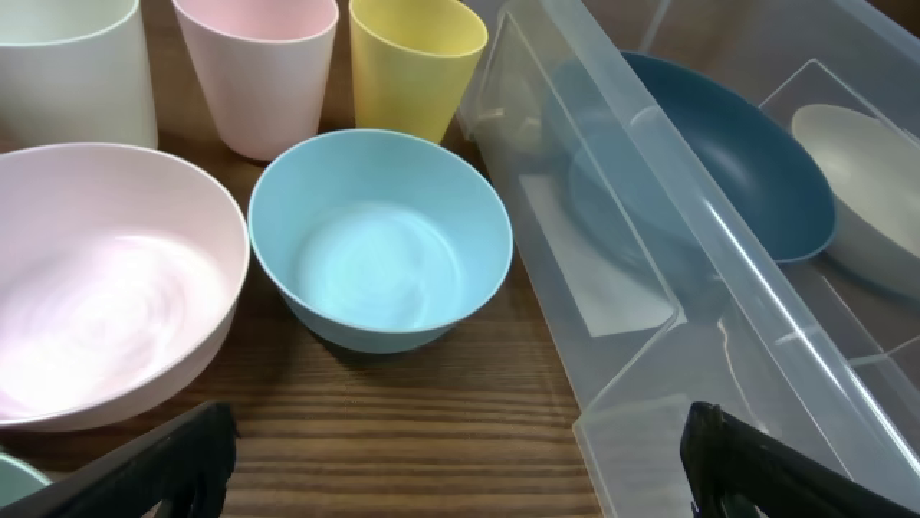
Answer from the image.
Q: how far are the fingertips from the light blue bowl seen at (381, 225)? (in cm) Number only.
A: 18.5
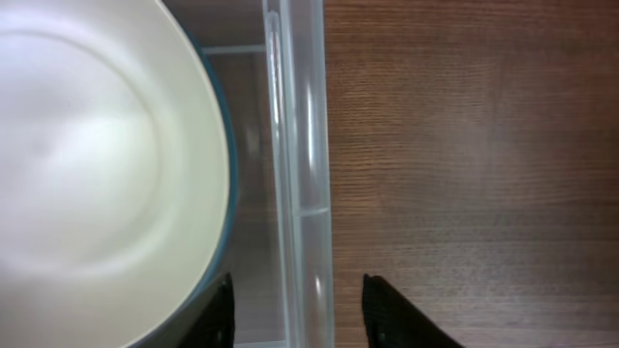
Q: how far are the fingertips from the container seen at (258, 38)? (in cm) Number only.
A: 15.9
